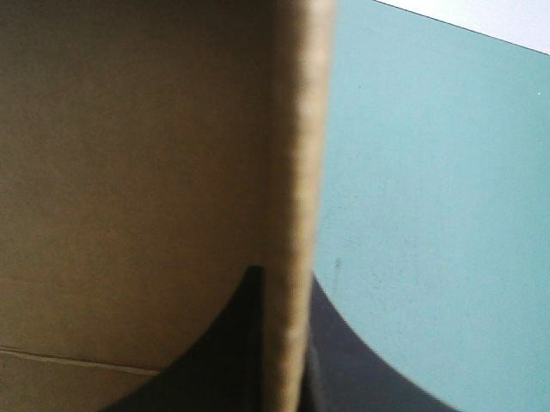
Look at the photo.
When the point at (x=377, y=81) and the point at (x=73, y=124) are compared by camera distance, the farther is the point at (x=377, y=81).
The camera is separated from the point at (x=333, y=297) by 411 millimetres.
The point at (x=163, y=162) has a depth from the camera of 170 millimetres.
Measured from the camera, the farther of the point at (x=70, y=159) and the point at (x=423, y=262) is the point at (x=423, y=262).
